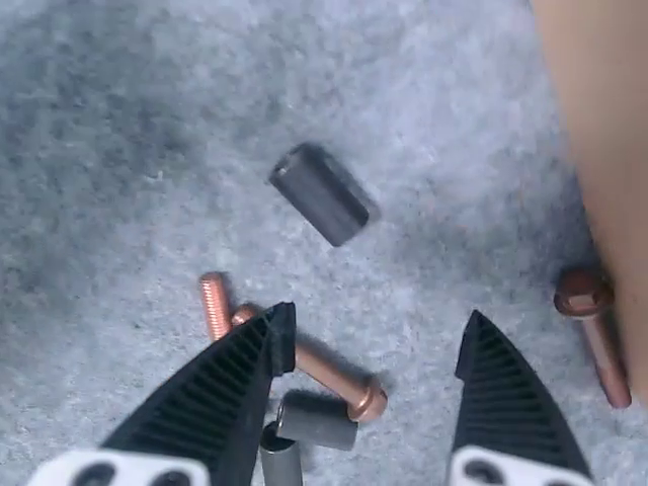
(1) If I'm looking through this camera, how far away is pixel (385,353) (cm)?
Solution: Around 19.8 cm.
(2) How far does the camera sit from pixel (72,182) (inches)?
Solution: The depth is 6.6 in.
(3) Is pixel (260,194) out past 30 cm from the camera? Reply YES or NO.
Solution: NO
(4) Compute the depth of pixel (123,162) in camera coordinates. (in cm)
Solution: 16.4 cm.
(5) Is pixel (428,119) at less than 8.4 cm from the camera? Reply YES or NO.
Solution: NO
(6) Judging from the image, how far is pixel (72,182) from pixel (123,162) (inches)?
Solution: 0.8 in
